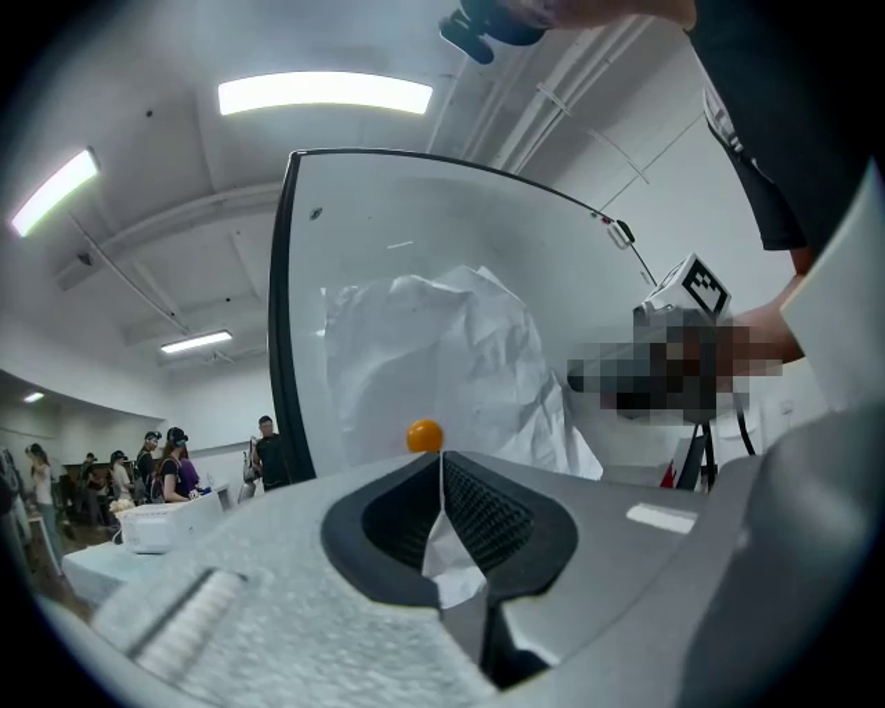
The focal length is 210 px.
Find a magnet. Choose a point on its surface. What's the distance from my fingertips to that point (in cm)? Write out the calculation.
Where the fingertips would meet: at (454, 446), depth ~ 11.0 cm
Magnet: at (426, 437), depth ~ 16.0 cm
Forward = object depth - fingertip depth = 16.0 - 11.0 = 5.0 cm
Right of the fingertips ~ -1.9 cm
Down from the fingertips ~ 1.7 cm
Total distance = sqrt(forward**2 + right**2 + down**2) = sqrt(5.0**2 + (-1.9)**2 + 1.7**2) = 5.6 cm
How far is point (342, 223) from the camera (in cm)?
22.8
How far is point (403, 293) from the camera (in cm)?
21.1
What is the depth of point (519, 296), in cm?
27.0
